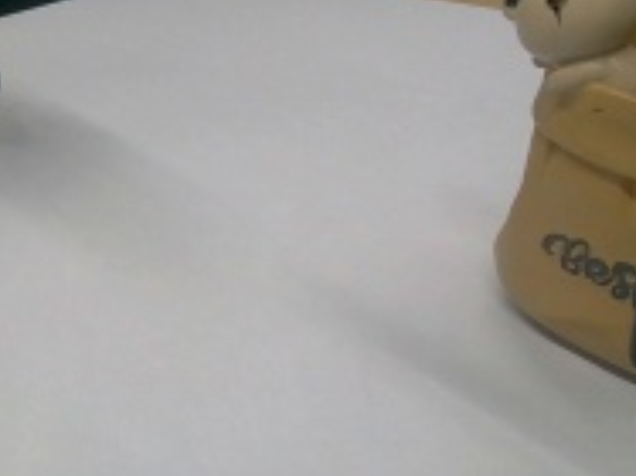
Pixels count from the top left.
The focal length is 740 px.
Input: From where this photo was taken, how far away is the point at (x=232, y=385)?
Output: roughly 0.214 meters
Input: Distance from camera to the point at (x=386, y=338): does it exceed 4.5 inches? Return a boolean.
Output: true
